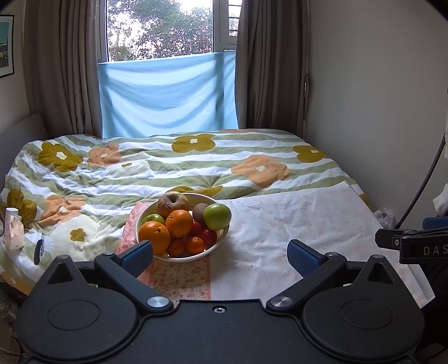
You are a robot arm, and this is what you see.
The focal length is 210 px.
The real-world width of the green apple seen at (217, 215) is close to 5.5 cm.
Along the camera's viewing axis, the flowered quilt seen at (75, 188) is 89.6 cm out.
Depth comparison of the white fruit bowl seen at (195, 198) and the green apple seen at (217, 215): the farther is the white fruit bowl.
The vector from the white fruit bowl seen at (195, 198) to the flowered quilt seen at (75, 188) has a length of 79.5 cm.
